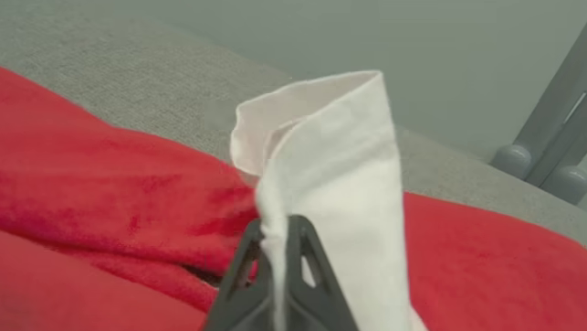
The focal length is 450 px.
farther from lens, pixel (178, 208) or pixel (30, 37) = Pixel (30, 37).
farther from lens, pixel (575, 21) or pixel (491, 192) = Pixel (575, 21).
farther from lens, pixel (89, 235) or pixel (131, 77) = Pixel (131, 77).
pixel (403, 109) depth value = 589 mm.
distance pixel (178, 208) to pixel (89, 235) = 33 mm.
